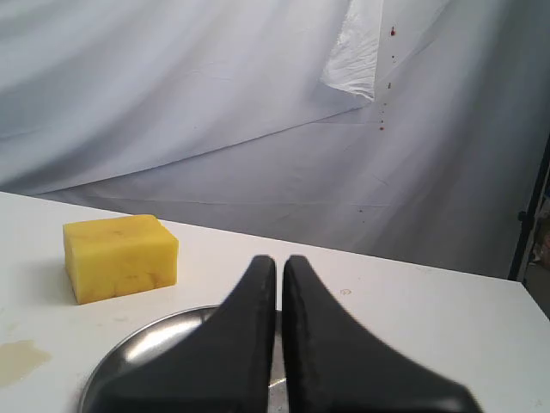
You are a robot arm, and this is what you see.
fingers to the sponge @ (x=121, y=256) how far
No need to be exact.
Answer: 43 cm.
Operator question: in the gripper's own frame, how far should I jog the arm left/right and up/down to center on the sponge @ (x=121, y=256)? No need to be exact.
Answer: 18 cm to the left / 18 cm down.
